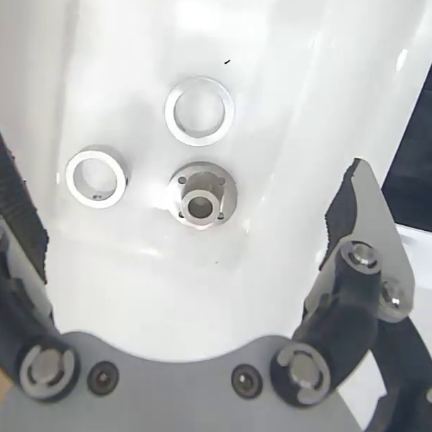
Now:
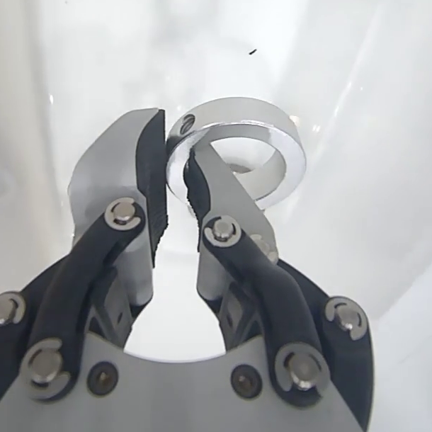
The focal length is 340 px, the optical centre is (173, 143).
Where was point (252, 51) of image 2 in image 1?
[226, 61]
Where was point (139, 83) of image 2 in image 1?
[140, 81]
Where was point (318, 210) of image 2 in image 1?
[284, 221]
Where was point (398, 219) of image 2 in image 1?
hidden
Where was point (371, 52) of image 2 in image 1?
[317, 71]
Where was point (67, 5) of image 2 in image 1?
[97, 16]
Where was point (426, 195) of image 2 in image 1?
hidden
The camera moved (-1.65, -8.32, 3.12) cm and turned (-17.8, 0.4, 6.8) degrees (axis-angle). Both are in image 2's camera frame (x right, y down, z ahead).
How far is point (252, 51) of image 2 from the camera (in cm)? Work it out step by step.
In image 1: (226, 61)
Lens distortion: small
Corrected for the turn = (226, 61) rotated by (17.8, -0.4, -6.8) degrees = (212, -71)
Disparity in y = -71 - 51 = -122 px
Pixels from centre = -71 - 143 = -214 px
Depth = (focal length * move down - pixels from centre * move ahead) / disparity = (340 * (-8.32) - (-214) * 3.12) / (-122) = (-2828.8 - (-667.68)) / (-122) = -2161.12 / (-122) = 17.7 cm
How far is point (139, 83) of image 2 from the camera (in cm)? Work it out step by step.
In image 1: (140, 81)
Lens distortion: small
Corrected for the turn = (140, 81) rotated by (17.8, -0.4, -6.8) degrees = (119, -33)
Disparity in y = -33 - 83 = -116 px
Pixels from centre = -33 - 143 = -176 px
Depth = (focal length * move down - pixels from centre * move ahead) / disparity = (340 * (-8.32) - (-176) * 3.12) / (-116) = (-2828.8 - (-549.12)) / (-116) = -2279.68 / (-116) = 19.7 cm
